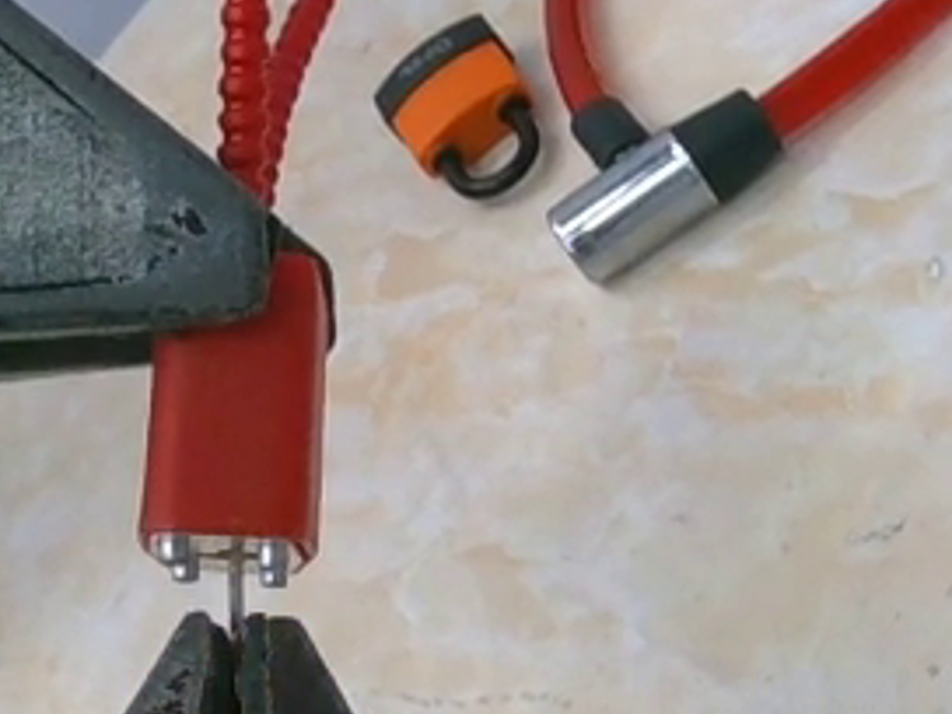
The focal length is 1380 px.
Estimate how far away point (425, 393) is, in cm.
40.2
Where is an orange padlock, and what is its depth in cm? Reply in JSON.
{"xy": [453, 103], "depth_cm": 43.6}
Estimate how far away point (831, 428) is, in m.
0.308
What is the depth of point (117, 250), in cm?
13.8
